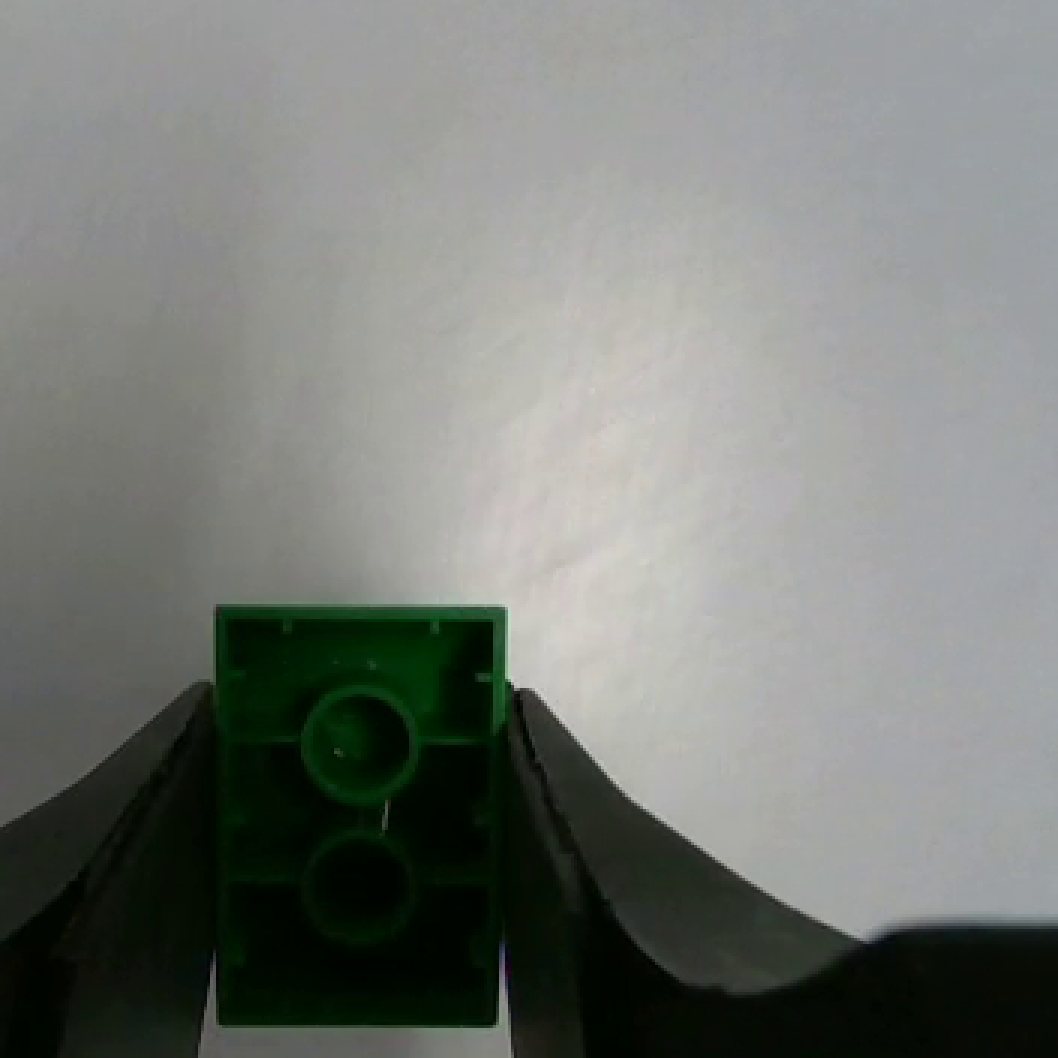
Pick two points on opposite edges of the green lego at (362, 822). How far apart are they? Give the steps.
True span ~ 4.6 cm
Edges: (362, 608), (362, 1023)
Span in pixels = 1023 - 608 = 415 px
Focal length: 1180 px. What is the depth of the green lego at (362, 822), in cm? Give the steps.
Depth = focal length * true span / span in pixels = 1180 * 4.6 / 415 = 13.1 cm
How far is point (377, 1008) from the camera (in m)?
0.131
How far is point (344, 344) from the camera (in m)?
0.205
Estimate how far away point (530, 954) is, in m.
0.103
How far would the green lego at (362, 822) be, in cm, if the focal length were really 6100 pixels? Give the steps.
Depth = focal length * true span / span in pixels = 6100 * 4.6 / 415 = 67.6 cm
